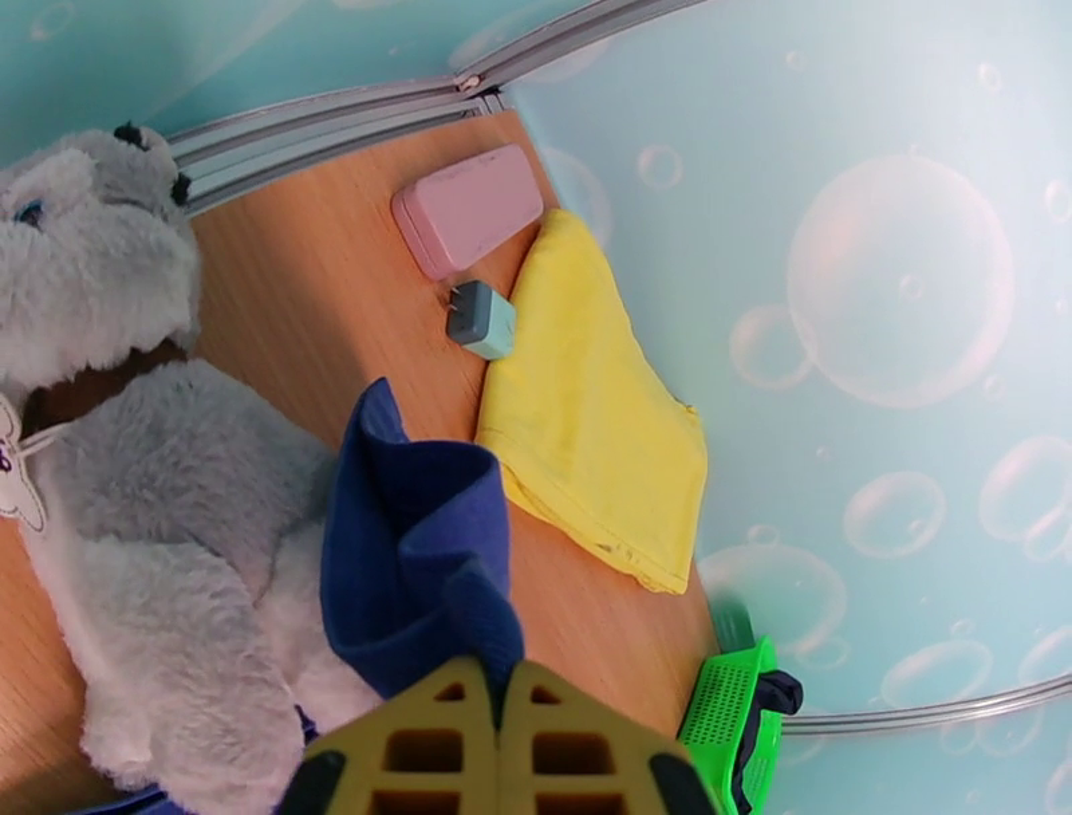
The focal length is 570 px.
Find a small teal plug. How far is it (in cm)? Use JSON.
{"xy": [481, 321], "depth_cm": 37.3}
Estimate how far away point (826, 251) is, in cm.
49.5
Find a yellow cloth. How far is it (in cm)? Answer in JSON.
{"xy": [600, 453], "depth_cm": 47.5}
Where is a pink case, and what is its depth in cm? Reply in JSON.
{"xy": [462, 211], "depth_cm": 36.8}
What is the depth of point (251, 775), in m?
0.121
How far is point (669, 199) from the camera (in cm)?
54.8
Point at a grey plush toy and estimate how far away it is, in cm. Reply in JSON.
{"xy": [169, 499], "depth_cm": 12.9}
